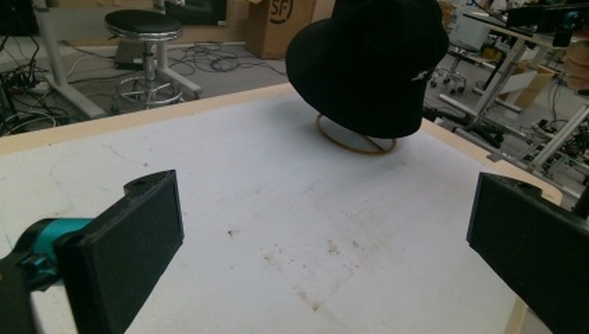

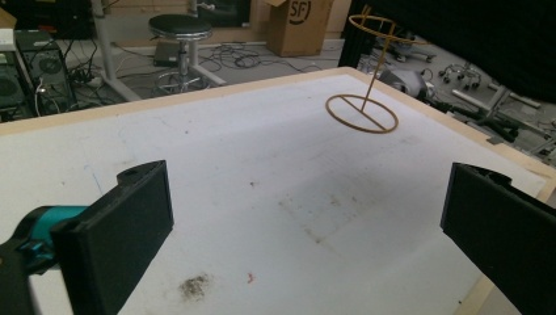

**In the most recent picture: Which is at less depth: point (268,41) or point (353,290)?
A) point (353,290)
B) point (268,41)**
A)

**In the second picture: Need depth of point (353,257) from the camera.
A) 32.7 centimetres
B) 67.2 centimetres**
A)

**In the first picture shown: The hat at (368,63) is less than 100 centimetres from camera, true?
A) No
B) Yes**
B)

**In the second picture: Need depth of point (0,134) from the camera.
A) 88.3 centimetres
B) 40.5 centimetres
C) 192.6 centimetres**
B)

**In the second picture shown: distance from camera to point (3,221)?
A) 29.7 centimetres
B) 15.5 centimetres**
A)

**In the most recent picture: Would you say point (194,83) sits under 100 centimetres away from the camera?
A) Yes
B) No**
B)

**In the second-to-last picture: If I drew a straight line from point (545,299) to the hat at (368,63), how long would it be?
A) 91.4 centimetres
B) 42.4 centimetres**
B)

